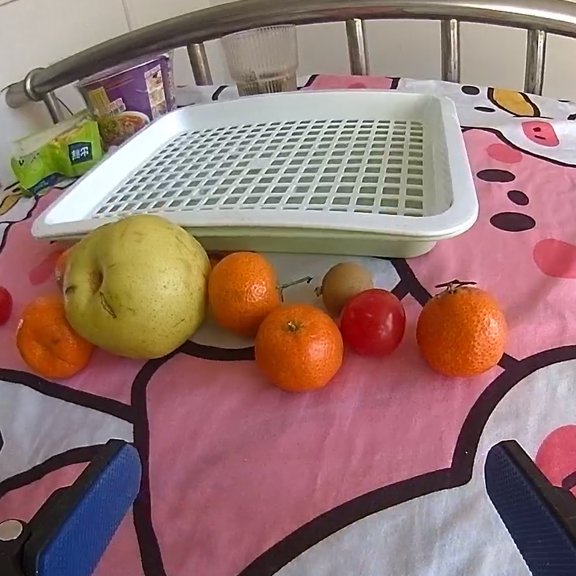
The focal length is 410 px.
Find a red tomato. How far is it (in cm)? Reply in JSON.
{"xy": [374, 316], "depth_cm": 17.1}
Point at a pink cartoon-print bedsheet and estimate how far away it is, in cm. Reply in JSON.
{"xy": [314, 569], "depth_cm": 12.4}
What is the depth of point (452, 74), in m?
0.51
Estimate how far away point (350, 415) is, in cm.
16.6
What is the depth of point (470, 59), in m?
1.25
